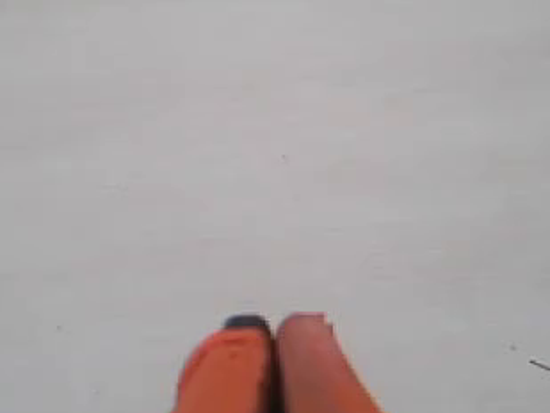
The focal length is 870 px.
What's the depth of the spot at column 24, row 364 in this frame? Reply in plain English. Maybe 36.6 cm.
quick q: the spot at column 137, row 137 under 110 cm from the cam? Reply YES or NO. YES
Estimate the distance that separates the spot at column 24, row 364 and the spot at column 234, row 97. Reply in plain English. Roughly 22.5 cm.
